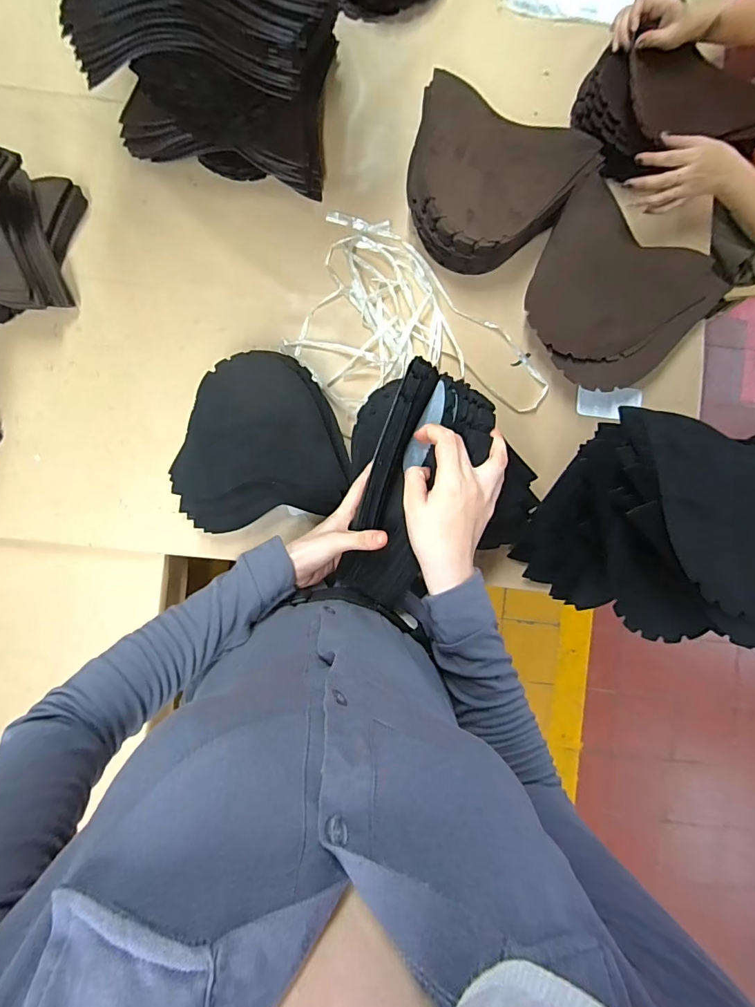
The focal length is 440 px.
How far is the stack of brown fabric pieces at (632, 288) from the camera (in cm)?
69.0
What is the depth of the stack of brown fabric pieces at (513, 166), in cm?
67.3
